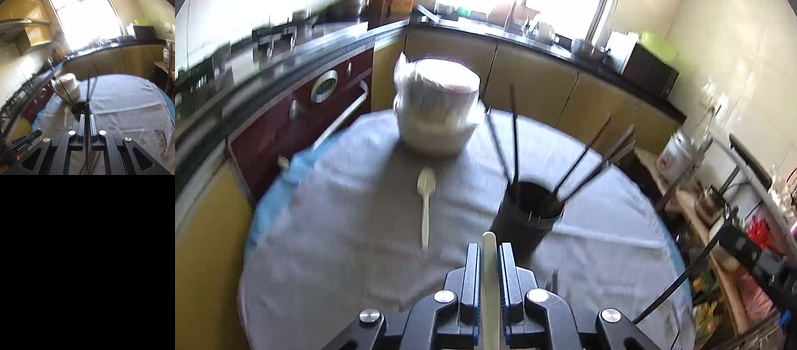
**farther from camera: the loose spoon at [66, 115] or point [107, 112]? Answer in JSON.**
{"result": "loose spoon at [66, 115]"}

**Is point [56, 118] less than 37 centimetres from the camera? Answer in JSON.**
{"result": false}

**In the actual world, the black cup at [79, 109] is how far from the loose spoon at [66, 115]? Report lengths in centimetres. Answer in JSON.**
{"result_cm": 14.8}

**What's the depth of the black cup at [79, 109] in this frame? Report lengths in centimetres. Answer in JSON.**
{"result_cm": 35.9}

**Please determine whether point [62, 43] is closer to the camera than point [23, 75]. Answer in JSON.**
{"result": false}

**How far apart, point to point, are point [23, 75] and point [62, 43]? Report lengths in centimetres. Answer in JSON.**
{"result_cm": 101.7}

**Depth-wise, point [95, 43] or point [124, 146]: which comes first? Answer in JSON.**
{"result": "point [124, 146]"}

**Does point [51, 97] fall at a range of less than 100 centimetres from the camera? Answer in JSON.**
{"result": true}

